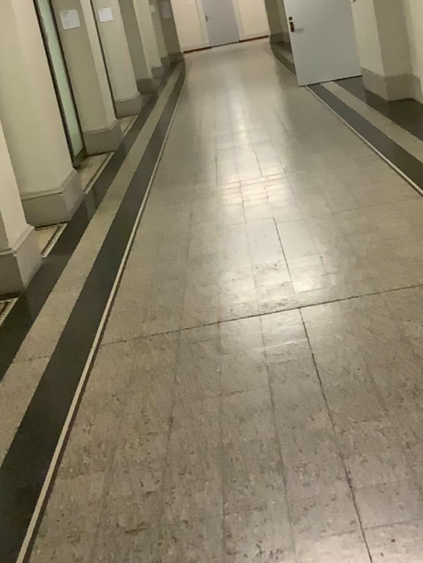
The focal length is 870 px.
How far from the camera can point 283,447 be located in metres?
3.07

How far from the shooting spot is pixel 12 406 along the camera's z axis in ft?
12.7

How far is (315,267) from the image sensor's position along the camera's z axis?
475cm

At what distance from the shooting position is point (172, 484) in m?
3.00

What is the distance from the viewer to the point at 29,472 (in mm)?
3280

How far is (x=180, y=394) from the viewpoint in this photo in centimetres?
363

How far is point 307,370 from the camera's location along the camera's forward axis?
11.8 feet

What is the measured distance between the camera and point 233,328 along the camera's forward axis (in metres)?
4.17
